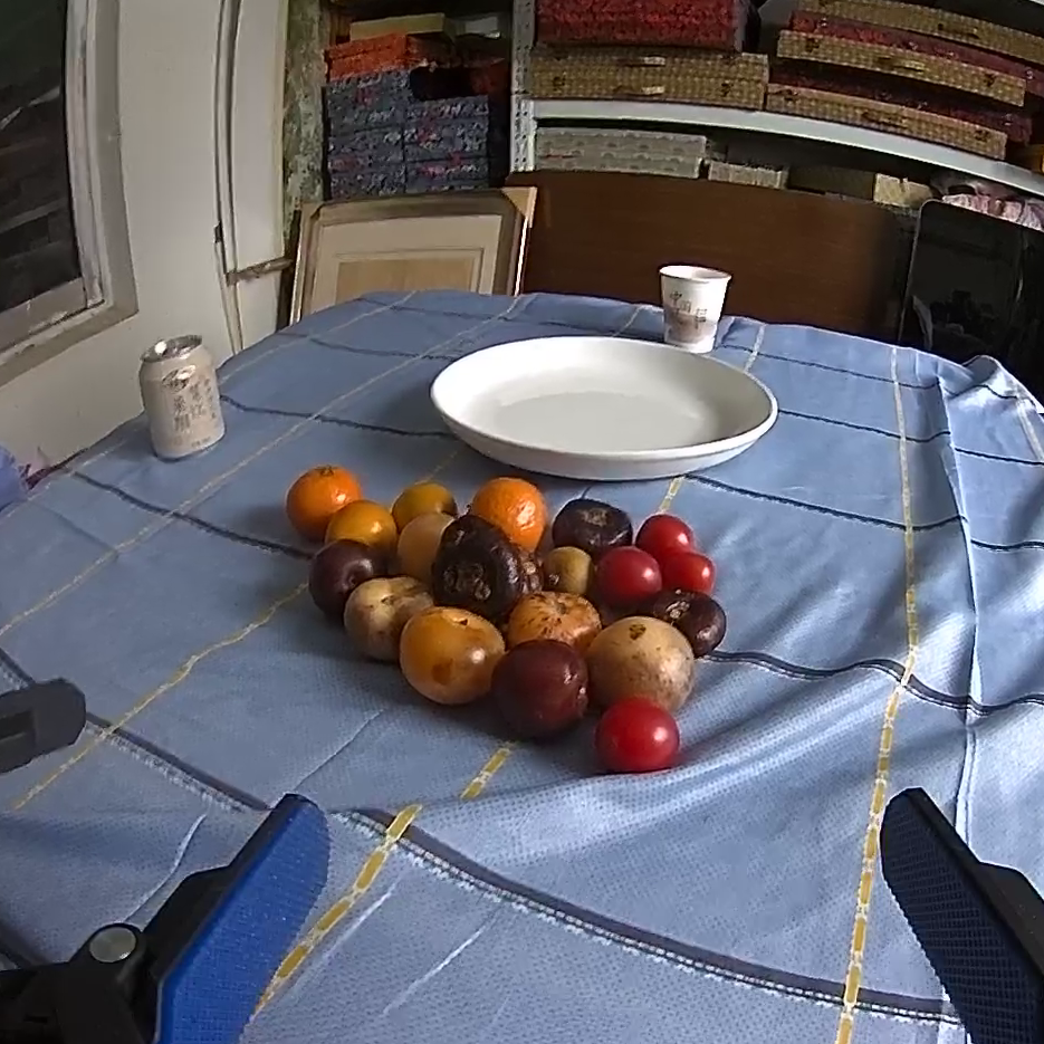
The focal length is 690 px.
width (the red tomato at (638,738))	1.2 inches
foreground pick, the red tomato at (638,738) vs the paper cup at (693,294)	the red tomato
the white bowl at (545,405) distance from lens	21.4 inches
